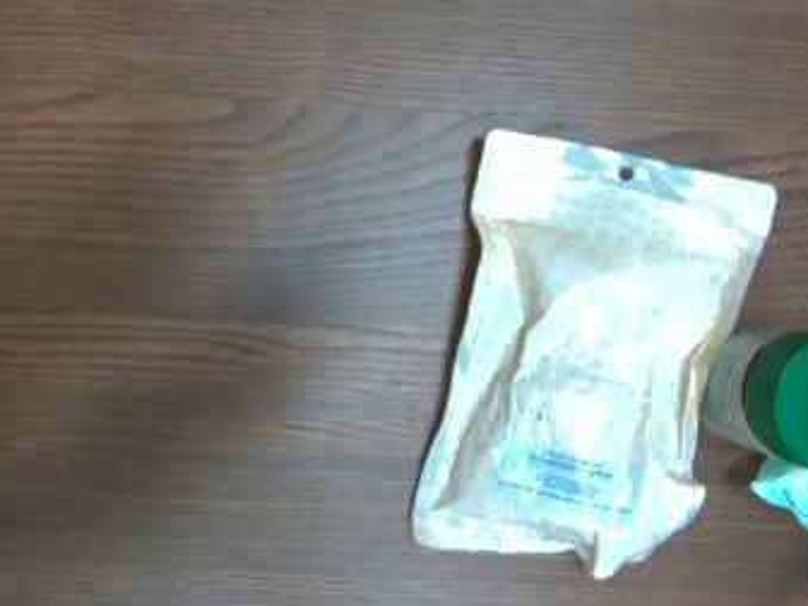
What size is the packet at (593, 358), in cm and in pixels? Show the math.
Physical size ≈ 21.7 cm
Opposite edges: (557, 551), (632, 156)
Apparent size = √((632 - 557)² + (551 - 156)²) = 402 px
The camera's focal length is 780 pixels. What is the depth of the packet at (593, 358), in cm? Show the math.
Distance from the camera = focal length × physical size / apparent size = 780 × 21.7 / 402 = 42.1 cm
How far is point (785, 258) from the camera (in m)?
0.449
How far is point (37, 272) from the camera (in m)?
0.421
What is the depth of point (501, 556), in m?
0.432
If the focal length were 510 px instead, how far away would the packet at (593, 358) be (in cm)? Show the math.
Distance from the camera = focal length × physical size / apparent size = 510 × 21.7 / 402 = 27.5 cm
